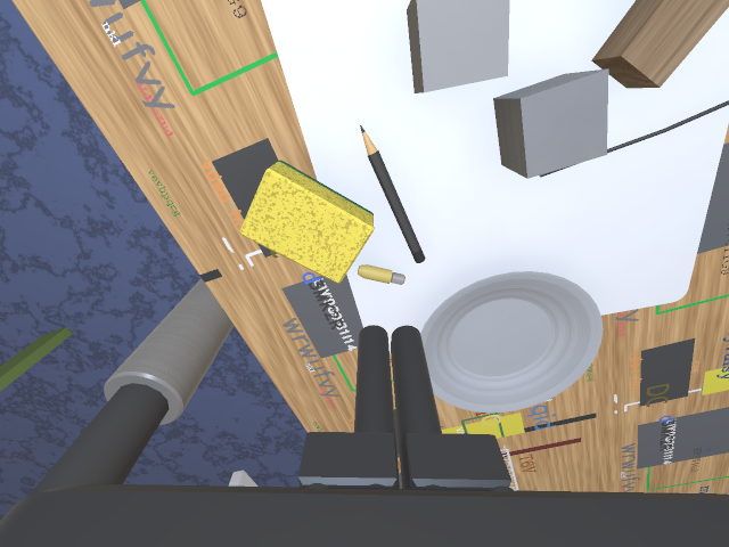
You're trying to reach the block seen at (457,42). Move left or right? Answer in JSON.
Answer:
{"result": "right"}
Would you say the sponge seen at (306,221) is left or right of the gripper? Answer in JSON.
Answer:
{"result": "left"}
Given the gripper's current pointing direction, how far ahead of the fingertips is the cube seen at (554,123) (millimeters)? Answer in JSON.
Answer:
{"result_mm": 139}
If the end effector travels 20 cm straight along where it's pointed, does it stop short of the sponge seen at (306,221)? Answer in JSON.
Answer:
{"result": false}
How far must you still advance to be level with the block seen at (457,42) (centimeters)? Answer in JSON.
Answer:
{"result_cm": 13.9}
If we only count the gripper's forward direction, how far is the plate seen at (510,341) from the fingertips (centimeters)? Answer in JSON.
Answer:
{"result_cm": 18.8}
